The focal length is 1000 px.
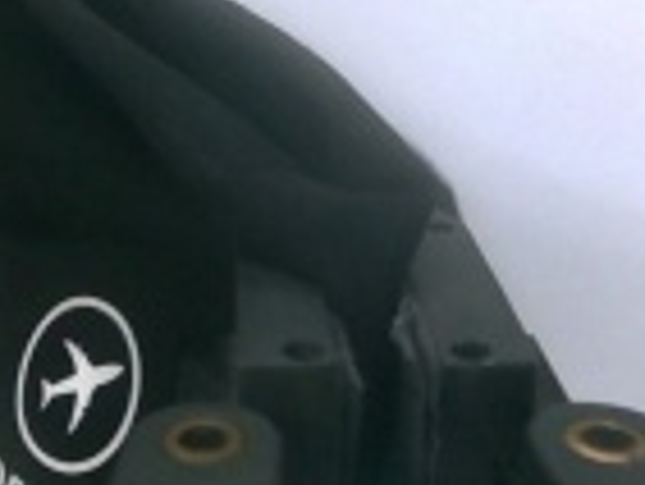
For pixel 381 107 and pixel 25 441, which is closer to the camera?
pixel 25 441

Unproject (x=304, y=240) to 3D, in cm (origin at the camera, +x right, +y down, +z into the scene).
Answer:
(-0.2, 0.0, 10.0)

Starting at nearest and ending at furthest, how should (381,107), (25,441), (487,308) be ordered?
1. (487,308)
2. (25,441)
3. (381,107)

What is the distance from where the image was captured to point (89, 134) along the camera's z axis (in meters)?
0.12

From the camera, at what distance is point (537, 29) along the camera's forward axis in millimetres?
280

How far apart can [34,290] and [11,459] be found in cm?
2.2

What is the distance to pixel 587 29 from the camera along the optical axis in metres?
0.28

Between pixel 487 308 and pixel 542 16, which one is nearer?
pixel 487 308

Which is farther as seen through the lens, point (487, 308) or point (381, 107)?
point (381, 107)

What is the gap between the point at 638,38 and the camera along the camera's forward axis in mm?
272

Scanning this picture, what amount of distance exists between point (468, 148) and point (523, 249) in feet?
0.11

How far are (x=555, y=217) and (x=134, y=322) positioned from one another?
0.465ft

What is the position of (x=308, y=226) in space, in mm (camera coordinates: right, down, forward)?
(-2, -2, 102)

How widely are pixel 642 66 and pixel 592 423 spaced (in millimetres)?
210

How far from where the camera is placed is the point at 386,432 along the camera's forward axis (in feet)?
0.29

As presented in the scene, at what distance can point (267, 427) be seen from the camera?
0.237ft

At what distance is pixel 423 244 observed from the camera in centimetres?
10.2

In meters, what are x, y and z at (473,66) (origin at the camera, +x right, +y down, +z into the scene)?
(0.040, -0.048, 0.273)

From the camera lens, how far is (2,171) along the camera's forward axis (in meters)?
0.13

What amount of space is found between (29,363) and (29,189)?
0.02 meters

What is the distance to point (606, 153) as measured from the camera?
24.6 centimetres

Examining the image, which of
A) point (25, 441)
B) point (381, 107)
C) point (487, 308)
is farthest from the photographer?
point (381, 107)
